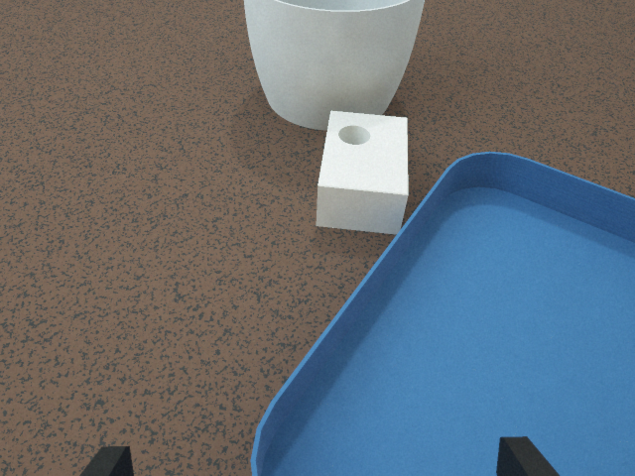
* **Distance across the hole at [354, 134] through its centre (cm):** 1.9
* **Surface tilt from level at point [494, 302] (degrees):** 0
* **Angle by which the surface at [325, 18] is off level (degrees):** 90
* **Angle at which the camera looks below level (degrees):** 48
